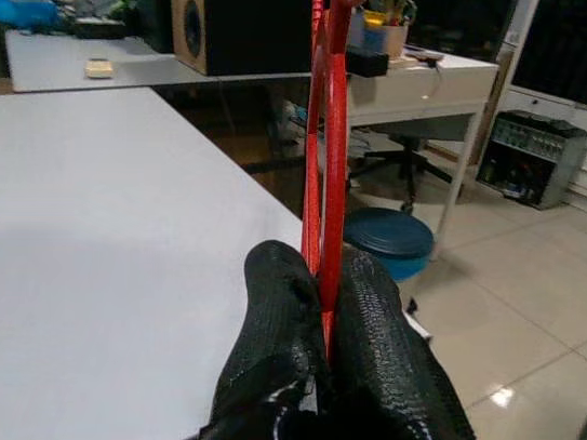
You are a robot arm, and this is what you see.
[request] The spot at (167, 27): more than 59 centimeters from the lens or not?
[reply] yes
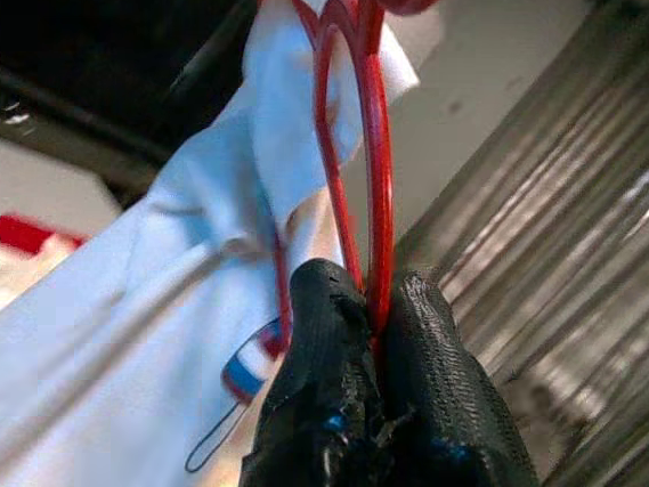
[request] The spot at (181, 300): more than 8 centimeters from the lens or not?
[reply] yes
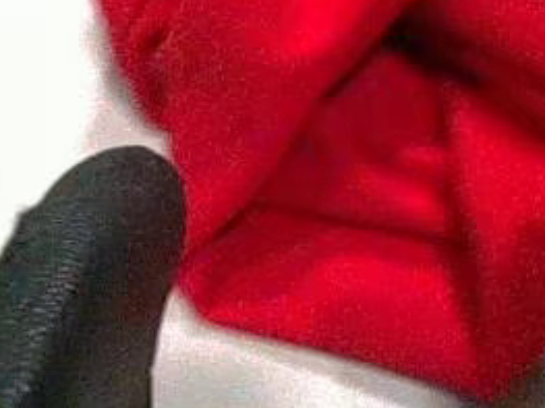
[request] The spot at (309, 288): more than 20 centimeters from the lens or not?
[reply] no
